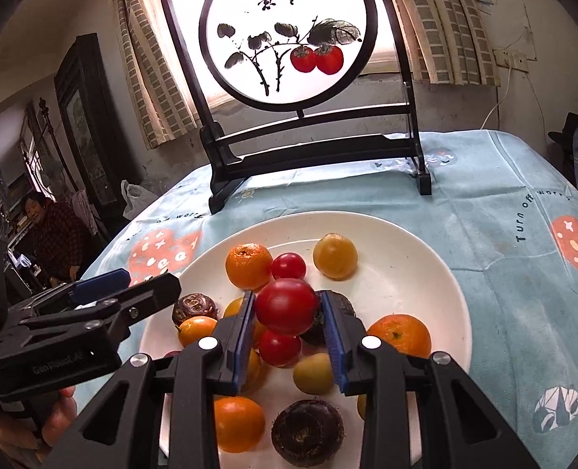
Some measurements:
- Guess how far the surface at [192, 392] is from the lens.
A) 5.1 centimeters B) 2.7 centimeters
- A)
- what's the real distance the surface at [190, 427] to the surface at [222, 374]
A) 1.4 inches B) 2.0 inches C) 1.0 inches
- C)
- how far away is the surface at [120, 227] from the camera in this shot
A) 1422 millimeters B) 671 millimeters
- A)
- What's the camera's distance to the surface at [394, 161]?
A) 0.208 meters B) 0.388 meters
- B)
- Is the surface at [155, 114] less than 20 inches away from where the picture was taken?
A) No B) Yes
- A)
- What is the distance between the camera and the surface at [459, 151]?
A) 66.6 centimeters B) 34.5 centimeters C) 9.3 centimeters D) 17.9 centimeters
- B)
